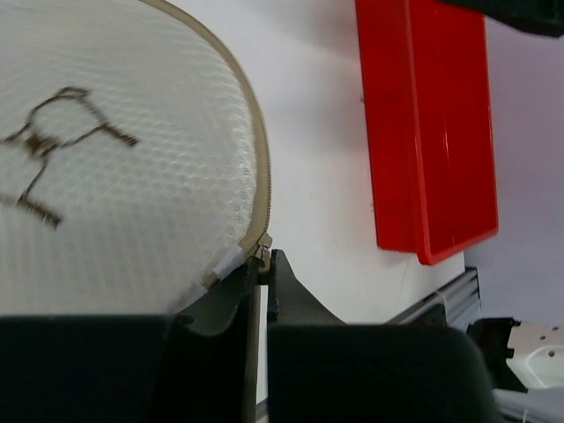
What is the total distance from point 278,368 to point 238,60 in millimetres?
341

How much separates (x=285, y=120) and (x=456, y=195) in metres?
0.41

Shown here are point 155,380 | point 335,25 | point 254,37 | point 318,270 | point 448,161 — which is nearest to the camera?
point 155,380

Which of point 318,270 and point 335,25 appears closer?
point 318,270

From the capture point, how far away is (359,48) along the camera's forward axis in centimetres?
46.4

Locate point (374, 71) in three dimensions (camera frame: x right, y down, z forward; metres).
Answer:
(0.122, -0.186, 0.449)

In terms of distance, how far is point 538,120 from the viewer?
2.030 feet

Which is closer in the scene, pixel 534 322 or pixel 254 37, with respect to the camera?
pixel 254 37

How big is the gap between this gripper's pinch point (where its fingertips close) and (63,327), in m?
0.12

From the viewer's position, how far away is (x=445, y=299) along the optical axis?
621 millimetres

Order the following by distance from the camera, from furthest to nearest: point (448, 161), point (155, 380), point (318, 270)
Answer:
1. point (448, 161)
2. point (318, 270)
3. point (155, 380)

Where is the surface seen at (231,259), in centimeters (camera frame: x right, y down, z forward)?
(-1.4, 1.3, 9.8)

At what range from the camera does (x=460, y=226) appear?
2.009ft

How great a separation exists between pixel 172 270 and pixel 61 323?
0.07 meters

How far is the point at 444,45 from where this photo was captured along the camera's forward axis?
0.61m

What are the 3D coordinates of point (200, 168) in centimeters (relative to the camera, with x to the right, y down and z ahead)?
(-2.4, -1.4, 10.4)

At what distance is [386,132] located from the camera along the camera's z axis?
0.45m

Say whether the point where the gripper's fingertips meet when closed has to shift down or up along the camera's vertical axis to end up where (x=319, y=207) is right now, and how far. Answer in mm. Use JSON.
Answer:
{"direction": "up", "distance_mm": 25}

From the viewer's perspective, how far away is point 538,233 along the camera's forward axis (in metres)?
0.64

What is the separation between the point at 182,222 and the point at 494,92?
2.476 feet

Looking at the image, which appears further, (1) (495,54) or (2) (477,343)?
(1) (495,54)

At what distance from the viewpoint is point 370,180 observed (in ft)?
1.55

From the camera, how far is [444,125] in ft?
2.05

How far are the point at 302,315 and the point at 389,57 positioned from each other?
43.0cm

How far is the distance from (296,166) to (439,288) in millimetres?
405

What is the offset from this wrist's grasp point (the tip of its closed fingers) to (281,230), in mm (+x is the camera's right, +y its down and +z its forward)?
(7, 0, 212)

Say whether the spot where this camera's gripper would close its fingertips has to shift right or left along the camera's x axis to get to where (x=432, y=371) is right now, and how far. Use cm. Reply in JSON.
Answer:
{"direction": "right", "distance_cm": 1.9}
